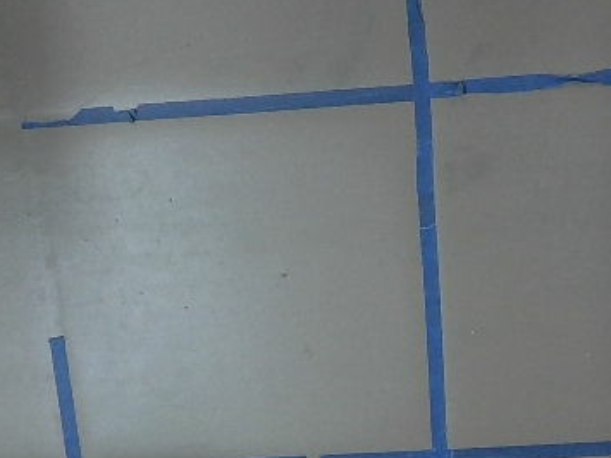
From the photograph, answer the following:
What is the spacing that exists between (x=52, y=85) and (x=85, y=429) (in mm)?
228

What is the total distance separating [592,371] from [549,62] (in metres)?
0.20

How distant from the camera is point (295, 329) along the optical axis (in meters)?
0.52

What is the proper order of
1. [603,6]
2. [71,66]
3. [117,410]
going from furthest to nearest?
1. [117,410]
2. [71,66]
3. [603,6]

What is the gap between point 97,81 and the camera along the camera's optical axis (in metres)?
0.50

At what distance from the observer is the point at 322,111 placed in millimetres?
492

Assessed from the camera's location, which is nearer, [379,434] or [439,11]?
[439,11]

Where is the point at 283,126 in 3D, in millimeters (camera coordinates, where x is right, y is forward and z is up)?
(-14, 496, 64)

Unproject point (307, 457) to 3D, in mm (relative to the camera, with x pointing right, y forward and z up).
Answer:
(1, 537, -152)

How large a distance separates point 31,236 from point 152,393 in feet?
0.42

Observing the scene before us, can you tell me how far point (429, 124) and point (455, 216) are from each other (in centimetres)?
5.9

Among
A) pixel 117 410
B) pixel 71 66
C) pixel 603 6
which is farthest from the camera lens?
pixel 117 410

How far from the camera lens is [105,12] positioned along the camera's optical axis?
49.3 cm

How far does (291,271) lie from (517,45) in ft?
0.65

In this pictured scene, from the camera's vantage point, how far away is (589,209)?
0.49 metres

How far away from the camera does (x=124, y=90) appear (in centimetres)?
50.2

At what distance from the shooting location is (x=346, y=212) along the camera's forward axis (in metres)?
0.50

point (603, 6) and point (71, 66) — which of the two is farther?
point (71, 66)

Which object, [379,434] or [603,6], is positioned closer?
[603,6]

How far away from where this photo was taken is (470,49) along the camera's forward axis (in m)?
0.48

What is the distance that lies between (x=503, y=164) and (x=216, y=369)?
0.748 ft

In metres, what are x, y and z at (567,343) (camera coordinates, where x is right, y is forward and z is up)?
(0.168, 0.506, -0.073)

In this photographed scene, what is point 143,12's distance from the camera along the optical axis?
49.1cm
